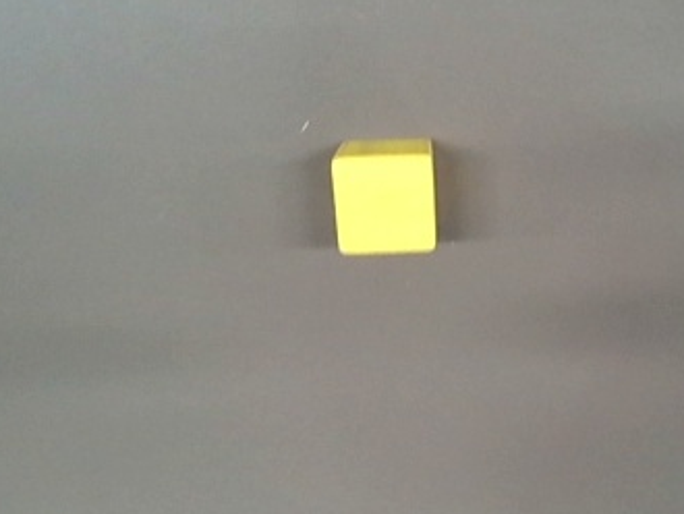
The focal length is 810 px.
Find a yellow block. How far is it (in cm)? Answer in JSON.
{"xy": [382, 175], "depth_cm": 39.5}
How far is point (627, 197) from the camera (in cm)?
45.3
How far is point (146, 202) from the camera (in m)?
0.448
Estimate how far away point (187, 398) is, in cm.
49.4
